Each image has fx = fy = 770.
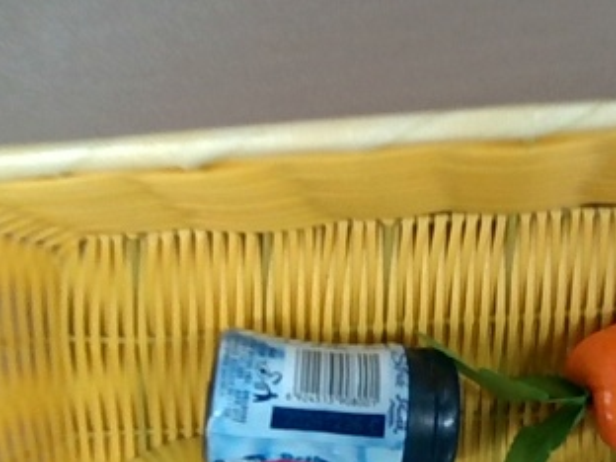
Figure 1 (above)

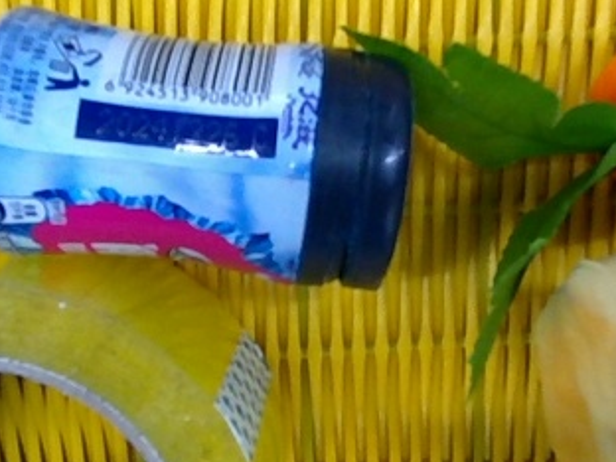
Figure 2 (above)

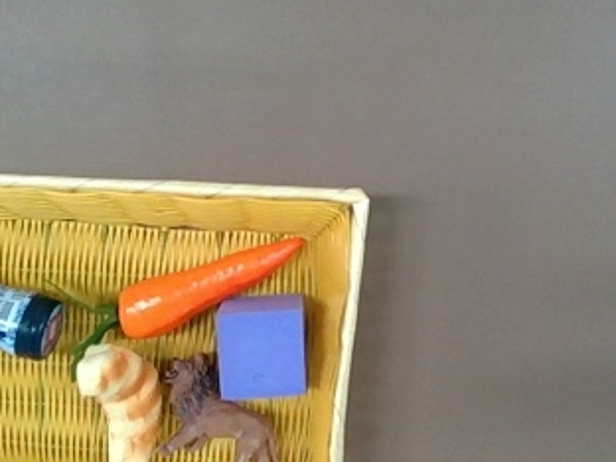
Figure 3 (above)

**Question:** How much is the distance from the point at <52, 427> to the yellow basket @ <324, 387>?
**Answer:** 22.6cm.

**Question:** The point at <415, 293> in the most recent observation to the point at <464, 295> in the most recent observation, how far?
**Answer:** 3.8cm.

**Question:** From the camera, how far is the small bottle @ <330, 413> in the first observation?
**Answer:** 23.3cm.

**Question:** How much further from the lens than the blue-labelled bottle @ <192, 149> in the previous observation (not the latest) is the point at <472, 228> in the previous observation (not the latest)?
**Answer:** 4.9cm.

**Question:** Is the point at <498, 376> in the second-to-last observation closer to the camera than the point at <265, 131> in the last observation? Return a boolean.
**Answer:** True

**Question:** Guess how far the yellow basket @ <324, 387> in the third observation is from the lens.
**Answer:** 55.2cm.

